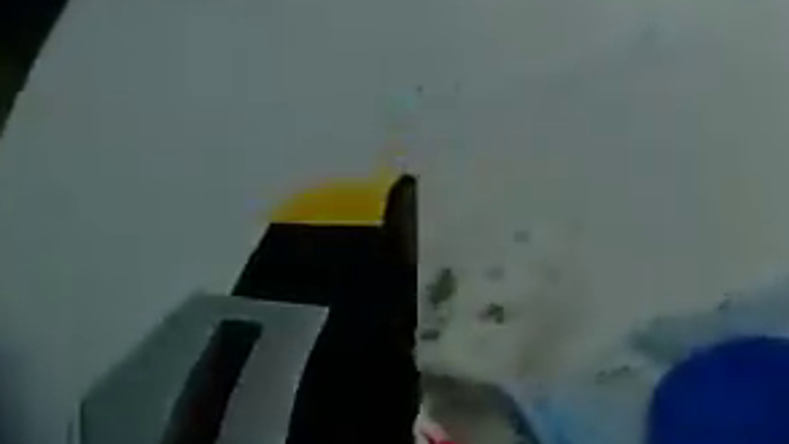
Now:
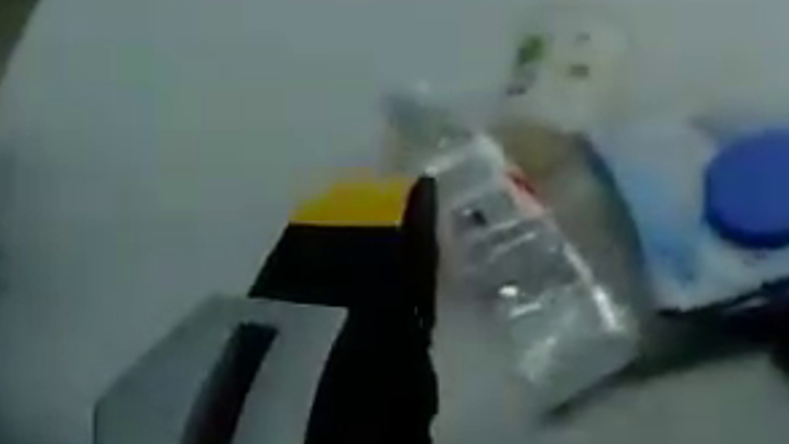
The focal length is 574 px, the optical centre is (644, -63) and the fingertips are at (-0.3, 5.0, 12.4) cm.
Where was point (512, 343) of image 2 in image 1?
out of view
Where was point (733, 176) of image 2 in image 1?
[680, 406]
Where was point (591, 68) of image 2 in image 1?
[509, 309]
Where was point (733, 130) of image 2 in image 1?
[682, 346]
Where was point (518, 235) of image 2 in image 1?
out of view
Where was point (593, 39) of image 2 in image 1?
[512, 266]
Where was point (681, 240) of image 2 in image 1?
out of view
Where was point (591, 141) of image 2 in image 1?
[514, 396]
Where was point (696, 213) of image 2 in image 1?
out of view
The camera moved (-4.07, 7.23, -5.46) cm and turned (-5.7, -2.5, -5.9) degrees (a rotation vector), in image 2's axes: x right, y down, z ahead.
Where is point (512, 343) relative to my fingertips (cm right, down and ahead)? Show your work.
In image 1: out of view, so can't triangulate
Depth by eye: about 18.2 cm
Right of the camera: about -5.3 cm
Down from the camera: about 16.1 cm
From the fingertips = (right, down, depth) - fingertips = (-5.3, 16.1, 18.2) - (-0.3, 5.0, 12.4) = (-5.0, 11.1, 5.8) cm
Would the fingertips close on that exact spot? no
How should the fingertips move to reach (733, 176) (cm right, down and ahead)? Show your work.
In image 1: (680, 406)
Lens distortion: too large to triangulate
Depth by eye: about 26.5 cm
Right of the camera: about 4.4 cm
Down from the camera: about 11.8 cm
From the fingertips = (right, down, depth) - fingertips = (4.4, 11.8, 26.5) - (-0.3, 5.0, 12.4) = (4.7, 6.8, 14.1) cm
Would the fingertips close on that exact spot? no
